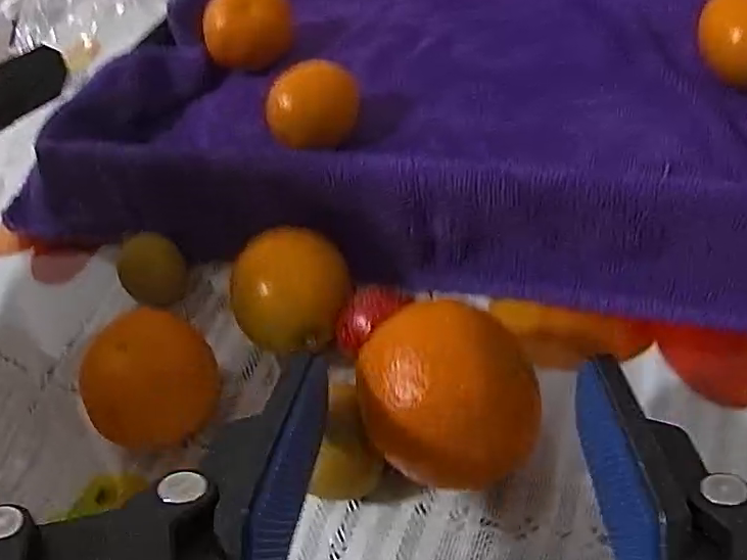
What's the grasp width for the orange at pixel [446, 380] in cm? My estimate is 3.2 cm.
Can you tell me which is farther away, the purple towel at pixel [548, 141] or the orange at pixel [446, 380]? Looks like the purple towel.
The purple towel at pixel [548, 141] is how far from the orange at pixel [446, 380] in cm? It's about 11.4 cm.
